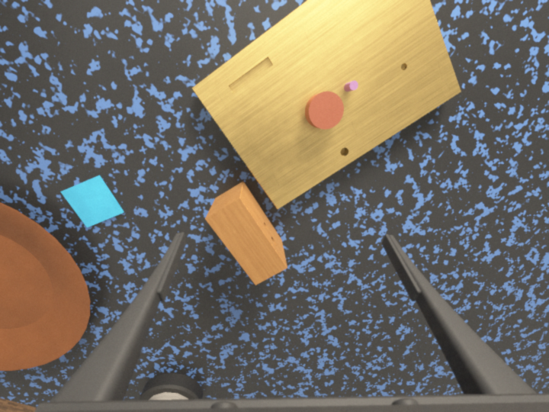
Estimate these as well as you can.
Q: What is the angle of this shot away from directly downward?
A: 20°
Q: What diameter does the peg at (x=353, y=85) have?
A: 0.8 centimetres
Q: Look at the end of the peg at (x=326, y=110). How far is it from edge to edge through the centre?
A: 3.2 centimetres
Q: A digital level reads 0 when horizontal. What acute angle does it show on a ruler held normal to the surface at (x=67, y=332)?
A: 71°
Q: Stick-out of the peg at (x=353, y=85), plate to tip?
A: 1.6 centimetres
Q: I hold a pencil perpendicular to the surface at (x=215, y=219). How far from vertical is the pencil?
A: 1°
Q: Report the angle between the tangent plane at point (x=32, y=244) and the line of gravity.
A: 72°
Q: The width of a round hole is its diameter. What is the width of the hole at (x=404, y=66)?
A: 0.6 centimetres
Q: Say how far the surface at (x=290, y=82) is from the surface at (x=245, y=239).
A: 15.2 centimetres
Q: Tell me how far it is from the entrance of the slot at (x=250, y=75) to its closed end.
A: 0.3 centimetres
